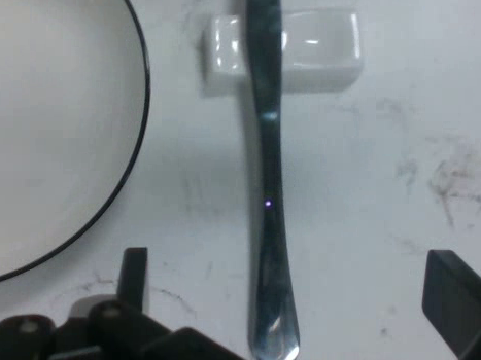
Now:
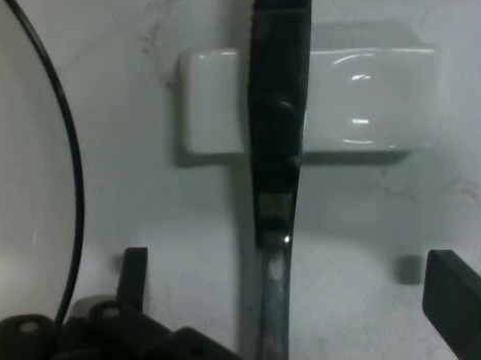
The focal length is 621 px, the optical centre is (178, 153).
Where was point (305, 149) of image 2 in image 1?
[285, 69]
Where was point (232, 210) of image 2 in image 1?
[240, 124]
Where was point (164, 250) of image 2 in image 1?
[196, 152]
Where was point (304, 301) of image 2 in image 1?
[293, 185]
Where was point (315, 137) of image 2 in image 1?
[290, 63]
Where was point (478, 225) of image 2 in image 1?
[403, 129]
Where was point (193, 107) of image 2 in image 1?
[213, 50]
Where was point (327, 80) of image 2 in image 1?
[293, 29]
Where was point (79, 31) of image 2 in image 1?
[142, 18]
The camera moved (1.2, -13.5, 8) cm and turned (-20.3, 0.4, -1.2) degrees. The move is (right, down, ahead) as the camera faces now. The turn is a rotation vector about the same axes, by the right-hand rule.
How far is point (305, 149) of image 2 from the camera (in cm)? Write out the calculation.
In image 1: (285, 69)
Lens distortion: small
Without the rotation = (285, 69) rotated by (20.3, -0.4, 1.2) degrees = (298, -174)
Shift in y = -174 - 149 = -323 px
Pixels from centre = -174 - 153 = -327 px
Depth = (focal length * move down - pixels from centre * move ahead) / shift = (621 * (-13.5) - (-327) * 8) / (-323) = (-8383.5 - (-2616)) / (-323) = -5767.5 / (-323) = 17.9 cm
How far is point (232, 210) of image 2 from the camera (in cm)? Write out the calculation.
In image 1: (240, 124)
Lens distortion: small
Without the rotation = (240, 124) rotated by (20.3, -0.4, 1.2) degrees = (244, -109)
Shift in y = -109 - 210 = -319 px
Pixels from centre = -109 - 153 = -262 px
Depth = (focal length * move down - pixels from centre * move ahead) / shift = (621 * (-13.5) - (-262) * 8) / (-319) = (-8383.5 - (-2096)) / (-319) = -6287.5 / (-319) = 19.7 cm
